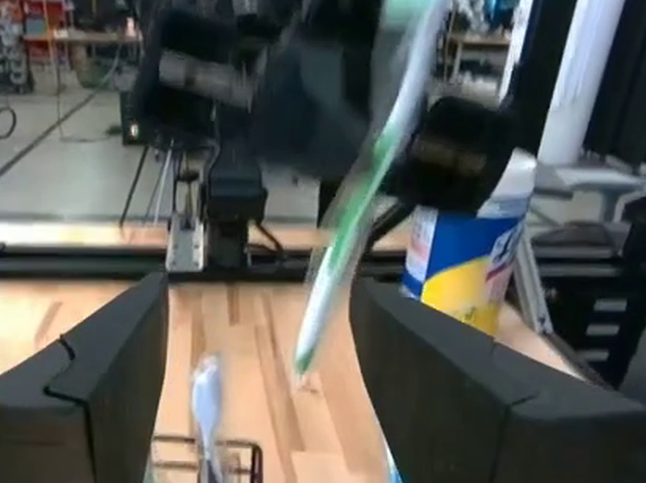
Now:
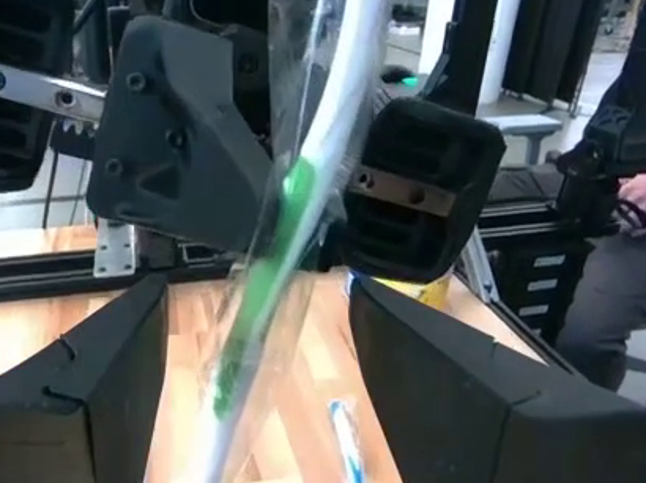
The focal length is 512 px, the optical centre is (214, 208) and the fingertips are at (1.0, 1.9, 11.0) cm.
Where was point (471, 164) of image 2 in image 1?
[498, 138]
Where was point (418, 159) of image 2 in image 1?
[460, 136]
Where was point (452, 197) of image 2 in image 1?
[485, 165]
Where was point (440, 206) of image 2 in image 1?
[474, 168]
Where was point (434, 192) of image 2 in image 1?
[470, 160]
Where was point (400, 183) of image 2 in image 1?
[445, 151]
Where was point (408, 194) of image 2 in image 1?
[450, 159]
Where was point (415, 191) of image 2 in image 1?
[455, 157]
